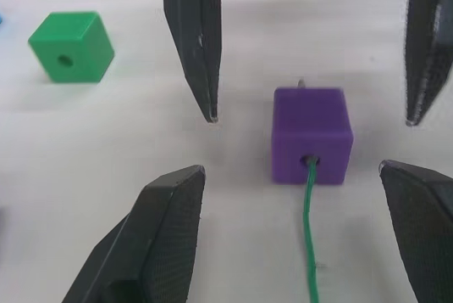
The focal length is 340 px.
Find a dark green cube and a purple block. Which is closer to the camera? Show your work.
Dark green cube: pixel (70, 42), depth ≈ 17.0 cm
Purple block: pixel (311, 123), depth ≈ 11.9 cm
Compare the depths: 11.9 < 17.0
Closer: purple block
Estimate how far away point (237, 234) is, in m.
0.12
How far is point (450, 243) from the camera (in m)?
0.06
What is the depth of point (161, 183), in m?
0.08
